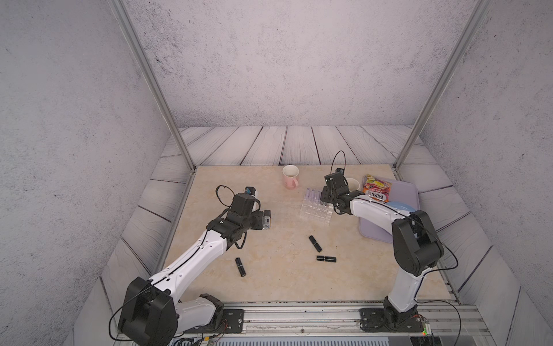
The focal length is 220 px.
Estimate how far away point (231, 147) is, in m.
1.174
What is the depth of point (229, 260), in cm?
88.6
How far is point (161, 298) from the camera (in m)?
0.404
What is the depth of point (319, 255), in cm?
90.0
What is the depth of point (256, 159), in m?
1.240
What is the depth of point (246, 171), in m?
1.223
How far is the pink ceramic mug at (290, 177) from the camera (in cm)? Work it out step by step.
Edges: (290, 164), (290, 190)
Actual size ≈ 12.8 cm
Apparent size = 190 - 164 = 26 px
Depth = focal length * actual size / apparent size = 220 * 12.8 / 26 = 108.3 cm
